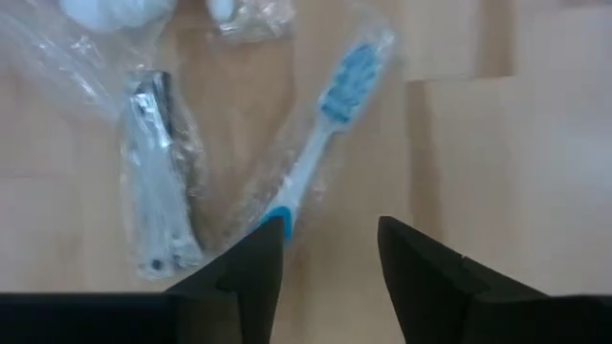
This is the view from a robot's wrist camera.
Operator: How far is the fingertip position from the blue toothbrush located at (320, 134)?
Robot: I'd put it at 1.5 in.
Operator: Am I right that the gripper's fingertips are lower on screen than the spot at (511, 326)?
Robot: No.
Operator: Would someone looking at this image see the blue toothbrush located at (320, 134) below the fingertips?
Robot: No.
